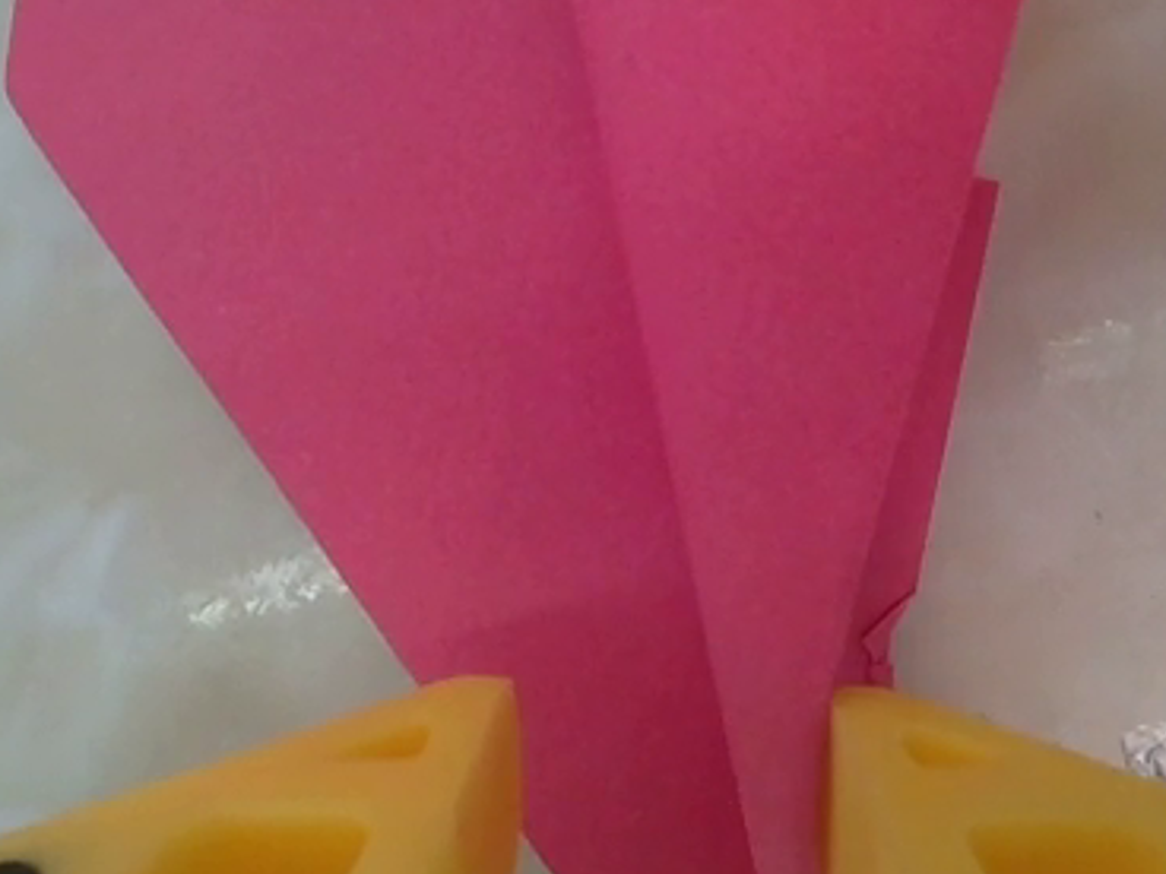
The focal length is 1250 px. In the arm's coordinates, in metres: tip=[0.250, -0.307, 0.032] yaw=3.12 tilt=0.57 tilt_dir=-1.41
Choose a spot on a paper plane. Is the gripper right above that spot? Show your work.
Paper plane: at (590, 239)
Where the gripper would land: (694, 681)
Gap right in the picture ~ -0.010 m
Gap up in the picture ~ 0.040 m
Picture right, in the arm's axes = (cos(yaw), sin(yaw)) = (cos(3.12), sin(3.12)) = (-1.000, 0.022)
Picture up, in the arm's axes = (-sin(yaw), cos(yaw)) = (-0.022, -1.000)
Move = gap right * picture right + gap up * picture up = -0.010 * (-1.000, 0.022) + 0.040 * (-0.022, -1.000) = (0.009, -0.040) m
New position = tip + move = (0.250, -0.307) + (0.009, -0.040) = (0.259, -0.347) m
Distance to move = sqrt(0.009**2 + (-0.040)**2) = 0.041 m
Lined up (within 0.02 m)? 0.041 >= 0.02, so no
